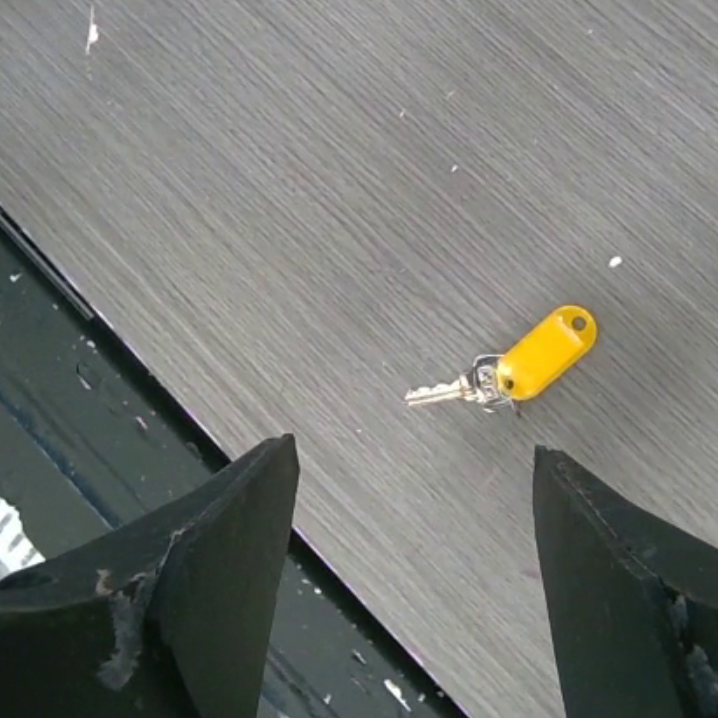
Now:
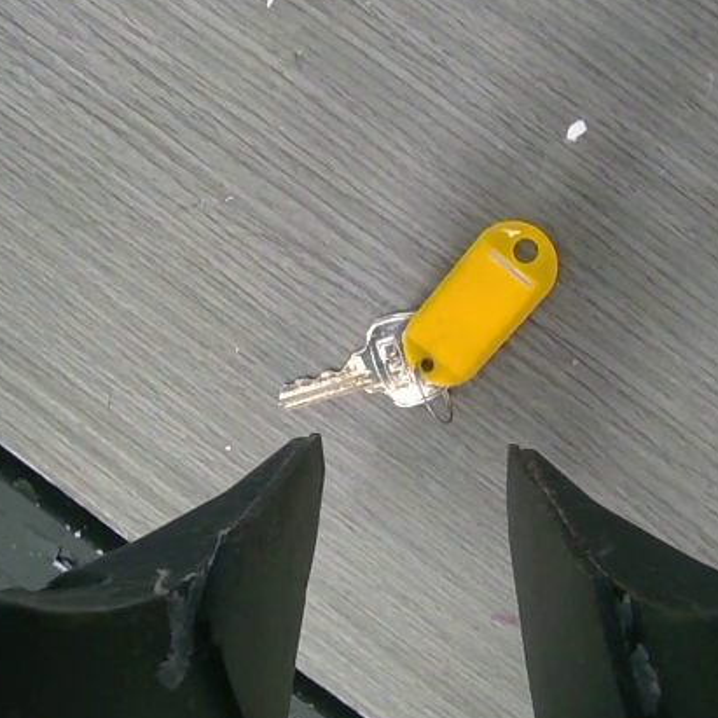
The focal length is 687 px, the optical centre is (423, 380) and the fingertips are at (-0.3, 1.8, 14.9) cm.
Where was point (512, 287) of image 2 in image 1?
[568, 343]
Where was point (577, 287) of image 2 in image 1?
[606, 349]
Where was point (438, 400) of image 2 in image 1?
[509, 410]
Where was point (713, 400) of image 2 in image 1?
[679, 427]
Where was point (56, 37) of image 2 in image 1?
[319, 166]
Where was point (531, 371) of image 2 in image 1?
[572, 398]
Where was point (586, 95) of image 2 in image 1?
[622, 243]
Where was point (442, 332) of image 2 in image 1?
[521, 364]
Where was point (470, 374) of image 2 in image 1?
[535, 393]
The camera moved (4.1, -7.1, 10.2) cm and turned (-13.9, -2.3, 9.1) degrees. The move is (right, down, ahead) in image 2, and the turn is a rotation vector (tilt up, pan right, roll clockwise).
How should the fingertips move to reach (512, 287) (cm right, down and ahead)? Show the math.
In image 1: (568, 343)
Lens distortion: small
With the camera's turn undone = (568, 343) rotated by (13.9, 2.3, -9.1) degrees = (583, 143)
Disparity in y = 143 - 287 = -144 px
Pixels from centre = 143 - 380 = -237 px
Depth = (focal length · move down - pixels from centre · move ahead) / disparity = (687 · (-7.1) - (-237) · 10.2) / (-144) = (-4877.7 - (-2417.4)) / (-144) = -2460.3 / (-144) = 17.1 cm
Right of the camera = (x - centre x) · depth / focal length = (512 - 423) · 17.1 / 687 = 2.2 cm
Down from the camera = (y - centre y) · depth / focal length = (287 - 380) · 17.1 / 687 = -2.3 cm
From the fingertips = (right, down, depth) - fingertips = (2.2, -2.3, 17.1) - (-0.3, 1.8, 14.9) = (2.5, -4.1, 2.2) cm
Would the fingertips close on that exact spot? no
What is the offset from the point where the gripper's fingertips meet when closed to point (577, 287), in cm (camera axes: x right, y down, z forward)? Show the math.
In image 1: (606, 349)
Lens distortion: small
With the camera's turn undone = (606, 349) rotated by (13.9, 2.3, -9.1) degrees = (624, 143)
Disparity in y = 143 - 287 = -144 px
Pixels from centre = 143 - 380 = -237 px
Depth = (focal length · move down - pixels from centre · move ahead) / disparity = (687 · (-7.1) - (-237) · 10.2) / (-144) = (-4877.7 - (-2417.4)) / (-144) = -2460.3 / (-144) = 17.1 cm
Right of the camera = (x - centre x) · depth / focal length = (577 - 423) · 17.1 / 687 = 3.8 cm
Down from the camera = (y - centre y) · depth / focal length = (287 - 380) · 17.1 / 687 = -2.3 cm
From the fingertips = (right, down, depth) - fingertips = (3.8, -2.3, 17.1) - (-0.3, 1.8, 14.9) = (4.1, -4.1, 2.2) cm
Would the fingertips close on that exact spot? no
